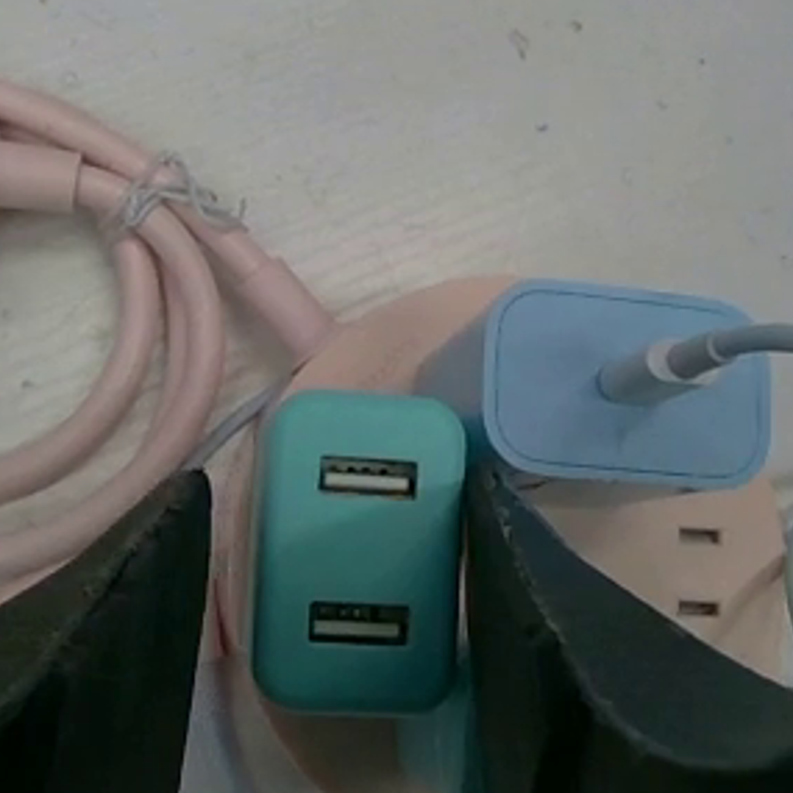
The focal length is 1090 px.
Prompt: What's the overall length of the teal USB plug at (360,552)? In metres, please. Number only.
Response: 0.040

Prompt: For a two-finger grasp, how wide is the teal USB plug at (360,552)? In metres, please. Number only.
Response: 0.026

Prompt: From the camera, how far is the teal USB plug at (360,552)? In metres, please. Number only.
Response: 0.136

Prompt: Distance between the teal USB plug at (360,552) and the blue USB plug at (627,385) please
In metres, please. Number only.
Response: 0.041

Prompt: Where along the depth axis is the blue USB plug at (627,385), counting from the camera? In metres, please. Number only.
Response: 0.144

